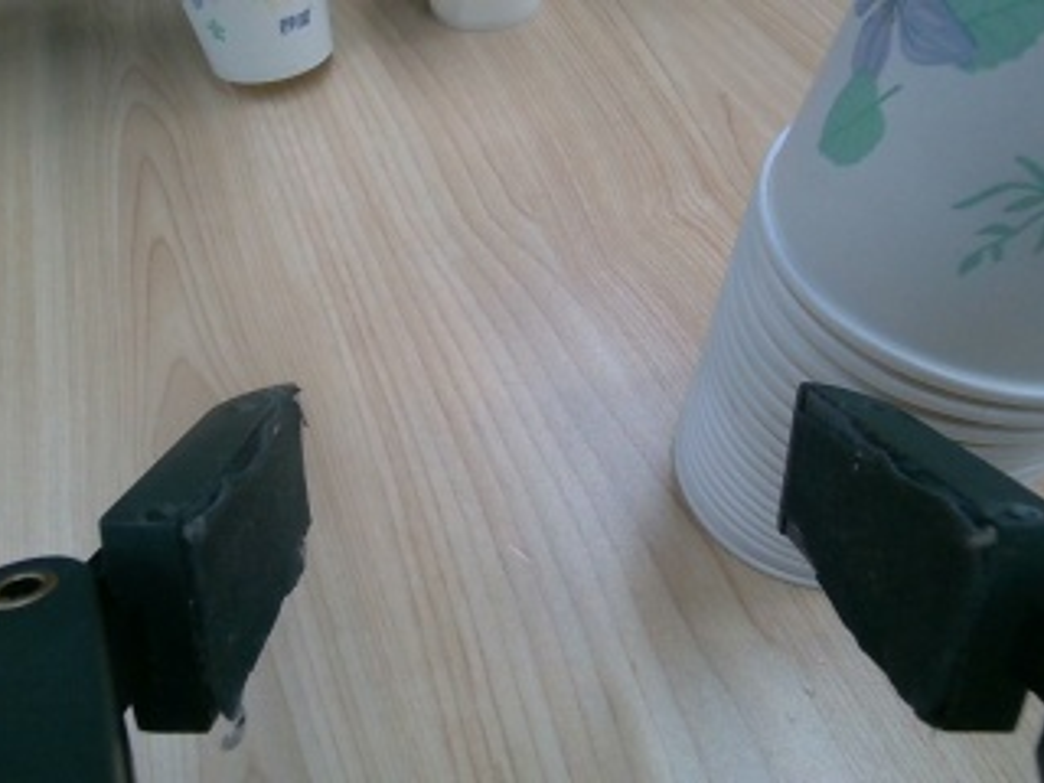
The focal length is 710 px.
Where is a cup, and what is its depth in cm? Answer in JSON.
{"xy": [265, 37], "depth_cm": 28.3}
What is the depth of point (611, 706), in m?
0.169
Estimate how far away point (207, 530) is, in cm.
6.8
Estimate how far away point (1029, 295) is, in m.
0.089
